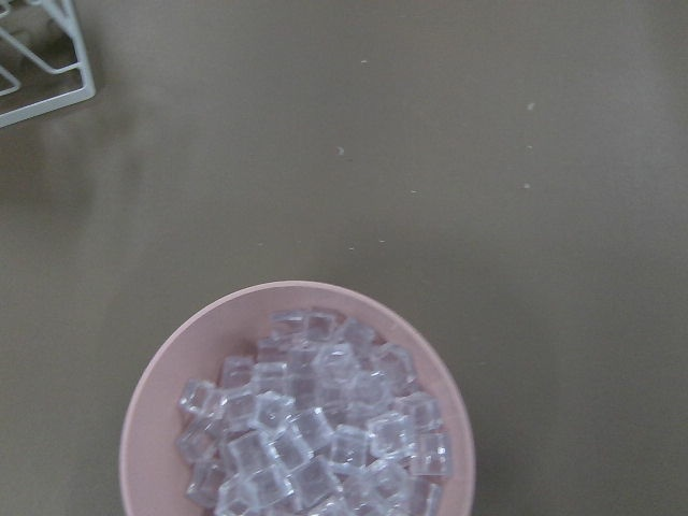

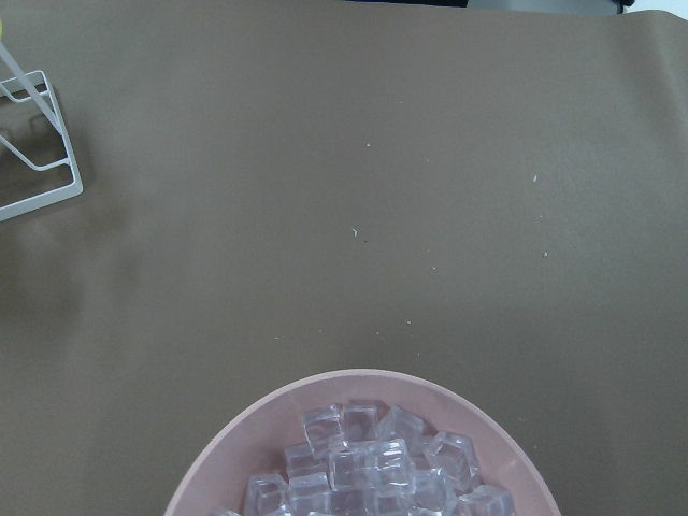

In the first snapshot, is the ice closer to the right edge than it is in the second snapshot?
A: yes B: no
A
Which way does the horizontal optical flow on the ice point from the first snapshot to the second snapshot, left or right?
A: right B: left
B
